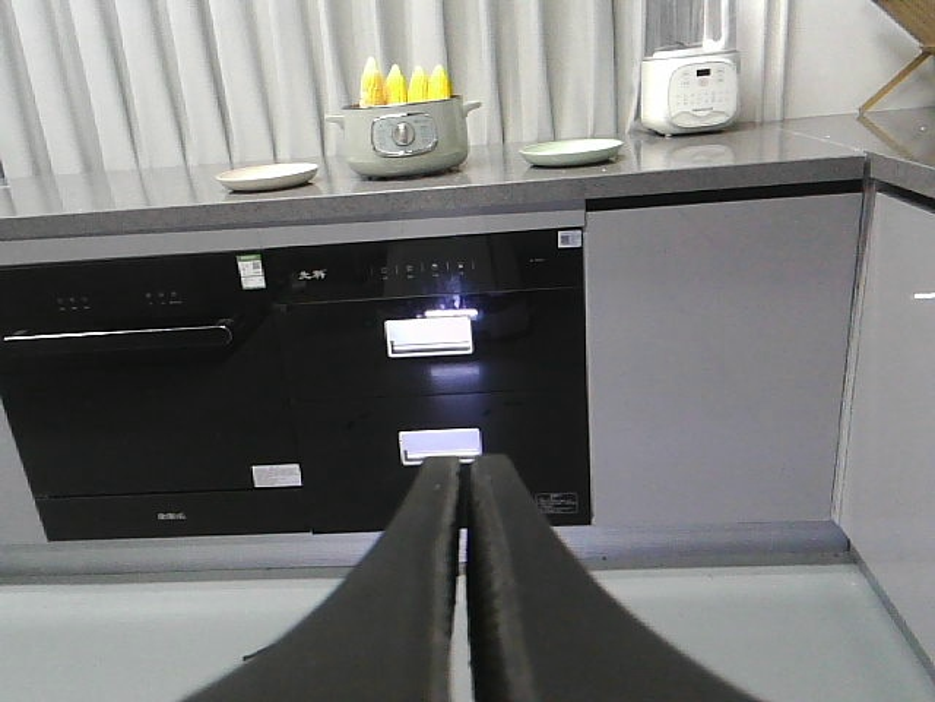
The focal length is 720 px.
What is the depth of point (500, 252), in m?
1.307
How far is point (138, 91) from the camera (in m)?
1.876
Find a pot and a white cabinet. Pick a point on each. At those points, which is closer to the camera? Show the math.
Pot: pixel (399, 139), depth ~ 132.2 cm
White cabinet: pixel (890, 397), depth ~ 117.6 cm
Comparison: 117.6 < 132.2
Closer: white cabinet
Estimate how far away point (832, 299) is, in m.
1.285
